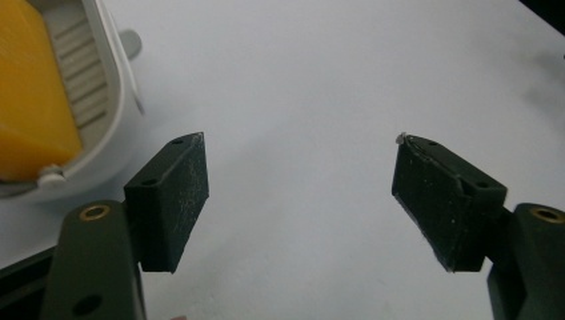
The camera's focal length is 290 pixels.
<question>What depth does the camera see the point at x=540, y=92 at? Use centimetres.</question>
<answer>34.1 cm</answer>
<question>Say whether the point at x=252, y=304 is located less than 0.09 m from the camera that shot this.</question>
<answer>nope</answer>
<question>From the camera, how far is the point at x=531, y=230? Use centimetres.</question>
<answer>6.3 cm</answer>
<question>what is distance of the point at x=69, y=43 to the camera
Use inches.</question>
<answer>6.4 in</answer>
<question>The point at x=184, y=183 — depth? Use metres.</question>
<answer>0.090 m</answer>
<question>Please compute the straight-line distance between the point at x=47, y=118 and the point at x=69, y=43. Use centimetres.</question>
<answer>6.3 cm</answer>
